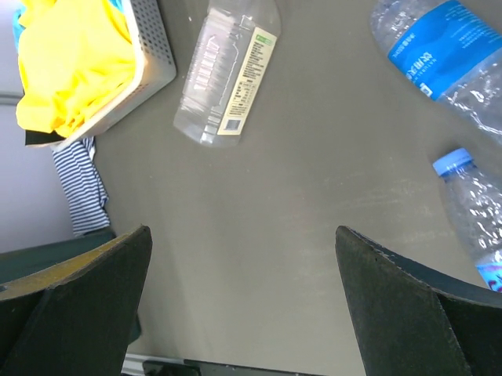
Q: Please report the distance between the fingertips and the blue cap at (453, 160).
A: 242 mm
